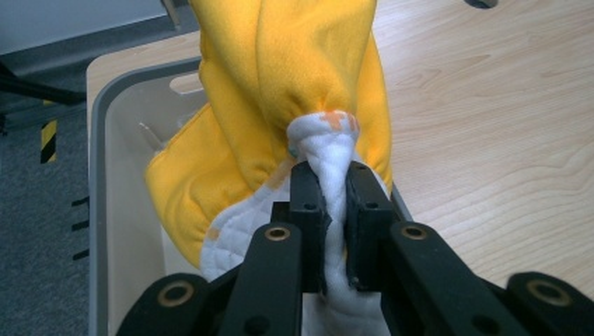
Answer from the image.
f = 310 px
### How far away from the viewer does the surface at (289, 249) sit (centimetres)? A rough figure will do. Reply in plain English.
From the viewpoint of this photo, the surface at (289, 249) is 7 cm away.

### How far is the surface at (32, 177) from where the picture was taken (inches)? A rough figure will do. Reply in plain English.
The distance from the camera to the surface at (32, 177) is 40 in.

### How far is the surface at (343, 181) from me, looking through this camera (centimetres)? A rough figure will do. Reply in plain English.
The surface at (343, 181) has a depth from the camera of 9 cm.

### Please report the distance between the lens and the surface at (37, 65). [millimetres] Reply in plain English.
The surface at (37, 65) has a depth from the camera of 1235 mm.

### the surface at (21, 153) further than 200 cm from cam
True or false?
false

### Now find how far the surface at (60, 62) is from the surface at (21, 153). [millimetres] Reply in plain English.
A straight line from the surface at (21, 153) to the surface at (60, 62) would be 426 mm long.

